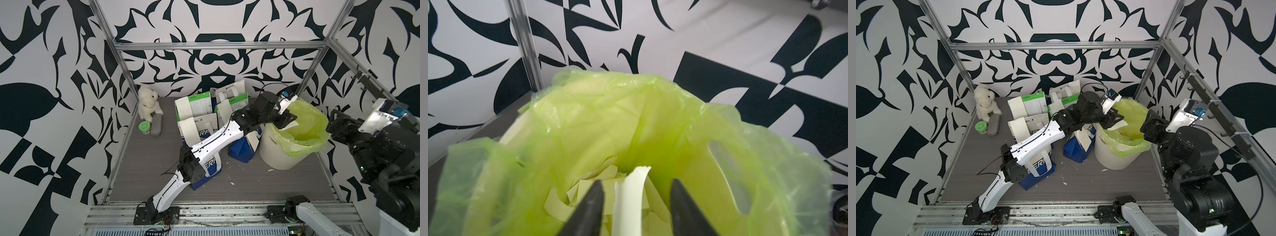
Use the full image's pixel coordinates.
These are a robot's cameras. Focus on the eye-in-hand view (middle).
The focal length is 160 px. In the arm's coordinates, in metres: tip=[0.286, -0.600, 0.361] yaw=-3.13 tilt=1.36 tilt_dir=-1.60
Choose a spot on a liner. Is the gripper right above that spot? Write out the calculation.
Liner: at (672, 122)
Where the gripper would land: (625, 210)
Offset right in the image ≈ 0.076 m
Offset up in the image ≈ 0.129 m
Image right, in the arm's axes = (cos(yaw), sin(yaw)) = (cos(-3.13), sin(-3.13)) = (-1.000, -0.012)
Image up, in the arm's axes = (-sin(yaw), cos(yaw)) = (0.012, -1.000)
Move = offset right × image right + offset up × image up = 0.076 × (-1.000, -0.012) + 0.129 × (0.012, -1.000) = (-0.074, -0.130) m
Goal = tip + move = (0.286, -0.600) + (-0.074, -0.130) = (0.212, -0.730) m
Length of the move = √((-0.074)² + (-0.130)²) = 0.150 m
Lined up (within 0.02 m)? 0.150 ≥ 0.02, so no
